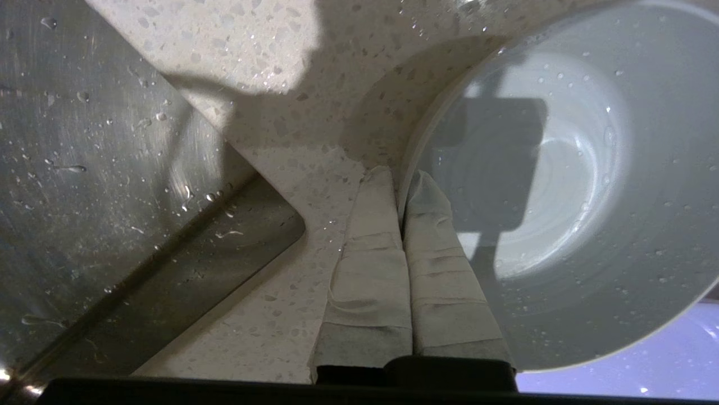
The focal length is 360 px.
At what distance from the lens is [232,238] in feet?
1.213

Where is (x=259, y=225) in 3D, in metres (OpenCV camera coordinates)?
(-0.102, 0.021, 0.362)

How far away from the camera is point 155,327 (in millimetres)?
409

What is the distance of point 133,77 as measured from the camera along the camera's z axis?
327 millimetres

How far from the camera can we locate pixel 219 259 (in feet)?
1.237

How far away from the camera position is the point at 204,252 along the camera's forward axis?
377mm

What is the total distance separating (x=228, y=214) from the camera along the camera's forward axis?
1.193ft

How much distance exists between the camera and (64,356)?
0.431 meters

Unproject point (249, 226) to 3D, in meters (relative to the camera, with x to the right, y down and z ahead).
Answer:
(-0.114, 0.023, 0.365)

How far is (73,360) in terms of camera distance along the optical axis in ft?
1.418
